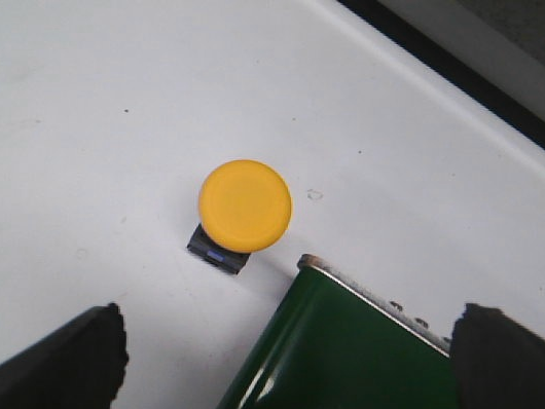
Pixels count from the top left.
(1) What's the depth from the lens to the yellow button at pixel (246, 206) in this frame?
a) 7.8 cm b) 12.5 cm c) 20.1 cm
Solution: c) 20.1 cm
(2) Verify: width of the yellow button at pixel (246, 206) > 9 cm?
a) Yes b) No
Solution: b) No
